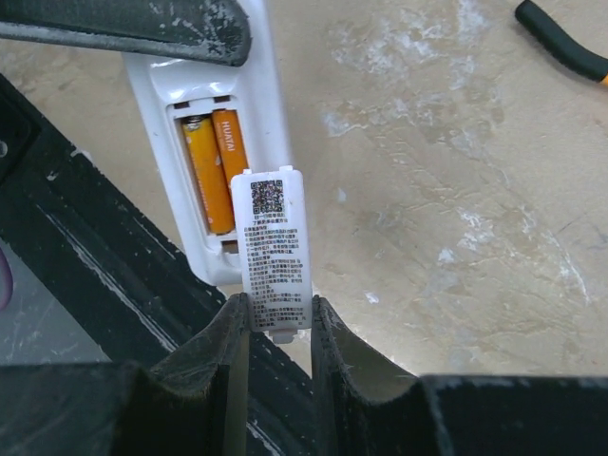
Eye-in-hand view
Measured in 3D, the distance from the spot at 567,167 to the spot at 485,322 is 103 mm.
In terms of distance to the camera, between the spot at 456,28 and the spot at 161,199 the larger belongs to the spot at 161,199.
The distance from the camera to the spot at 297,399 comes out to 291 mm.
